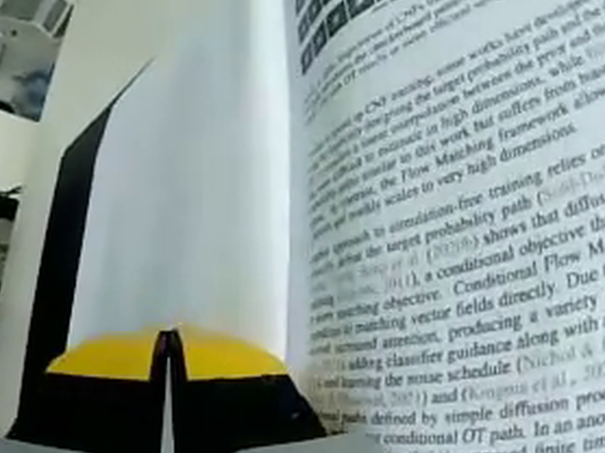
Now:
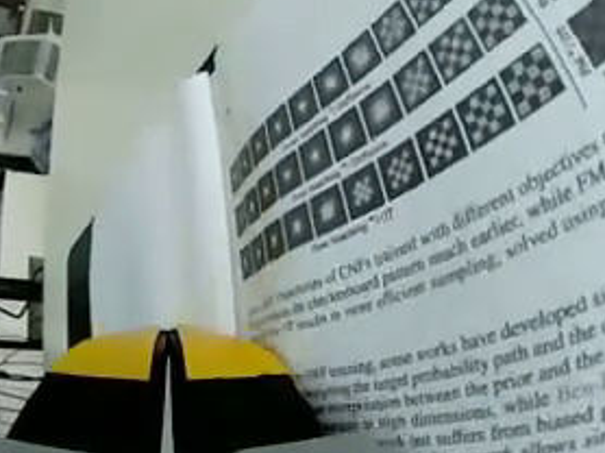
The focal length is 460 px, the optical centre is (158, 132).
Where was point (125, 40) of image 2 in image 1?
out of view
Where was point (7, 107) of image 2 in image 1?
out of view
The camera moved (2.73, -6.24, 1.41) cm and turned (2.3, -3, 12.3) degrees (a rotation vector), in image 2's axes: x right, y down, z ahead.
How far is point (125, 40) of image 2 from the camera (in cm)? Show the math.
In image 1: out of view, so can't triangulate
Depth by eye ≈ 30.9 cm
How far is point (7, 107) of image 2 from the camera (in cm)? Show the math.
In image 1: out of view, so can't triangulate
Depth by eye ≈ 371.1 cm
